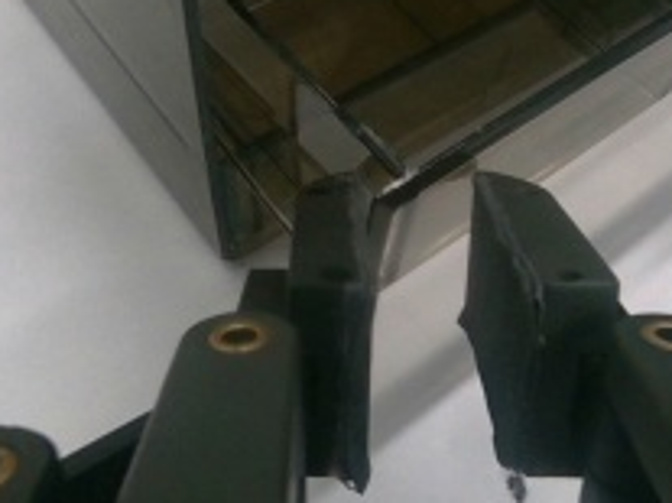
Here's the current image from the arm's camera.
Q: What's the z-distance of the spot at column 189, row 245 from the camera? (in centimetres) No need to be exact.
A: 16 cm
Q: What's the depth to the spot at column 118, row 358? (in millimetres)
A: 144 mm
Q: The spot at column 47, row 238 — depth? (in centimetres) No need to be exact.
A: 16 cm
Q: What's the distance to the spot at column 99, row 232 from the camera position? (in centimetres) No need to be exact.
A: 16 cm
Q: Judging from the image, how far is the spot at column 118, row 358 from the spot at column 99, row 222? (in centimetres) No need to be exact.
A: 3 cm
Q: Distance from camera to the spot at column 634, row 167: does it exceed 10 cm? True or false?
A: True
